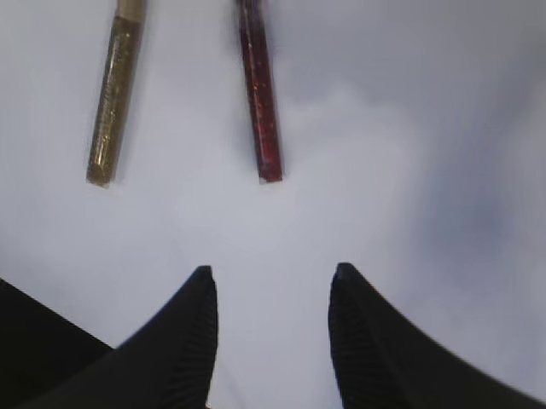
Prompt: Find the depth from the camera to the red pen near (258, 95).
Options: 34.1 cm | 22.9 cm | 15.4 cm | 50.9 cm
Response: 22.9 cm

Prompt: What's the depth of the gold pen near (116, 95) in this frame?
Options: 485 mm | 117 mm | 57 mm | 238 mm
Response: 238 mm

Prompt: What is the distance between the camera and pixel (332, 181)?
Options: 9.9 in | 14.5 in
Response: 9.9 in

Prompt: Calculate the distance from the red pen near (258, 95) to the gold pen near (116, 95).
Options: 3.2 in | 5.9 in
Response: 3.2 in

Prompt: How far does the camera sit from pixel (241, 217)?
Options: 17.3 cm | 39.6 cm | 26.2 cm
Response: 26.2 cm

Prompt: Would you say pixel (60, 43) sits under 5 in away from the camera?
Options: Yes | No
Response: No

